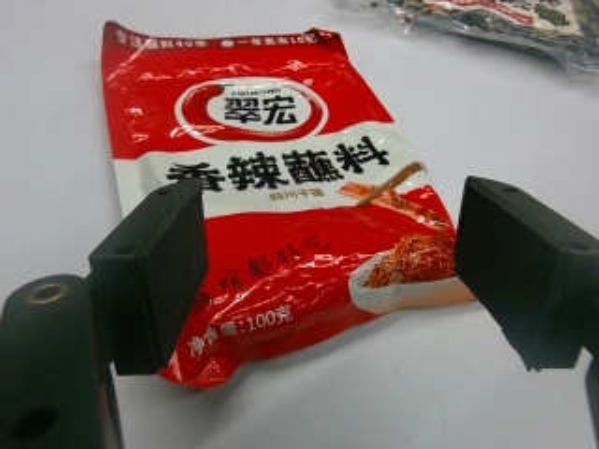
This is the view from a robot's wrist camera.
Please report the distance between the lens and the spot at (29, 219). [cm] Answer: 17.7 centimetres.
Depth reading at the spot at (98, 148), in cm? Answer: 20.6 centimetres.
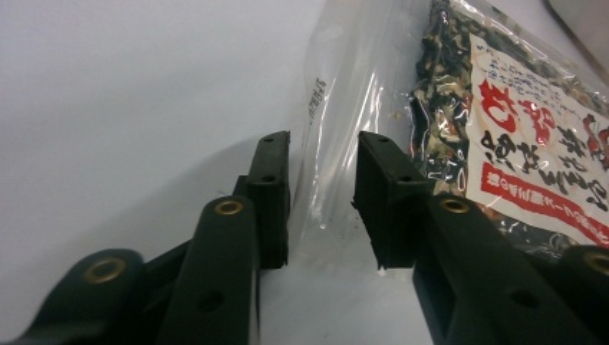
Please report the distance between the lens and the spot at (473, 236). [cm] Answer: 6.3 centimetres.
Depth reading at the spot at (471, 246), in cm? Answer: 6.1 centimetres.
